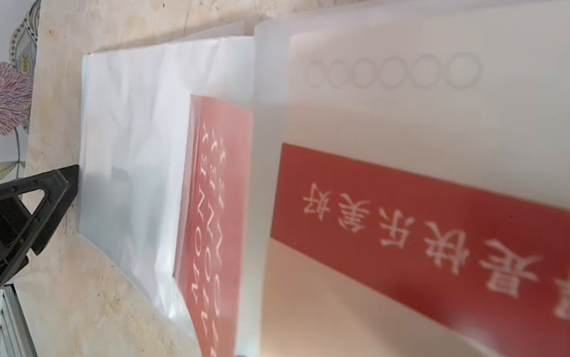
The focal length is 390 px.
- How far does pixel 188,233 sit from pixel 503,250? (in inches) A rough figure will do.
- 6 in
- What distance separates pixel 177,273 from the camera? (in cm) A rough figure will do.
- 22 cm
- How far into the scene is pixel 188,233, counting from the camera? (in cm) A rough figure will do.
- 20 cm
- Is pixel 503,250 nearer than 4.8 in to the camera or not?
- yes
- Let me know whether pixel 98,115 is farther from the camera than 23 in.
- no
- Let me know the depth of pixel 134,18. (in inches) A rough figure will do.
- 10 in
